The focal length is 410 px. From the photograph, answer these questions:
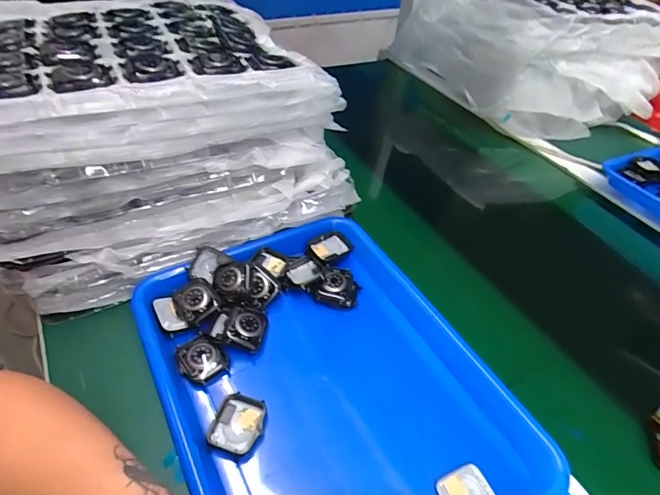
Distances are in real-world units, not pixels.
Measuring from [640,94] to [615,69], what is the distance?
6.6 cm

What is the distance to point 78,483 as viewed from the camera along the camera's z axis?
9.21 inches

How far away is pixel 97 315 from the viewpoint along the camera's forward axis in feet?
1.310

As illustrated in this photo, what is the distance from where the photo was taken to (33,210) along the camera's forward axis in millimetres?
346

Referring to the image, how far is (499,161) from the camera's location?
0.769 metres

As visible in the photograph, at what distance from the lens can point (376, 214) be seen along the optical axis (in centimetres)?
131.3

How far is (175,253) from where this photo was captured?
1.317 feet

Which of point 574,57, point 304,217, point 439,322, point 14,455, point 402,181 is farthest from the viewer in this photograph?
point 402,181

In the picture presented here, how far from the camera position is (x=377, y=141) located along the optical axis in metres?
1.000

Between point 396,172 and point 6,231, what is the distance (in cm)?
93.0

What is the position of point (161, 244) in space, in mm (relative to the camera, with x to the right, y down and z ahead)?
(-161, -3, 393)

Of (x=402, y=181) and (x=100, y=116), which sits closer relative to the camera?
(x=100, y=116)

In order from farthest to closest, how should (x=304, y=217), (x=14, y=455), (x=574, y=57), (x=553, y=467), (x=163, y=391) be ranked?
1. (x=574, y=57)
2. (x=304, y=217)
3. (x=163, y=391)
4. (x=553, y=467)
5. (x=14, y=455)

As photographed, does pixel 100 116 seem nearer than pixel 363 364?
Yes

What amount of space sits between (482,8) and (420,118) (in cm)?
25.4

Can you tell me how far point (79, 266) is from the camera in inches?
14.52

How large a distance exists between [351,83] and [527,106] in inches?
16.59

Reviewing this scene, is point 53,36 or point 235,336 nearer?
point 235,336

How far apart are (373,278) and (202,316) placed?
0.172 metres

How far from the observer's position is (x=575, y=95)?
27.88 inches

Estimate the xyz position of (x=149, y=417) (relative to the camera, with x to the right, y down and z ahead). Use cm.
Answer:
(-18.1, 17.1, 41.2)

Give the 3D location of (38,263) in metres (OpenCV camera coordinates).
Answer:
(-0.252, 0.013, 0.356)
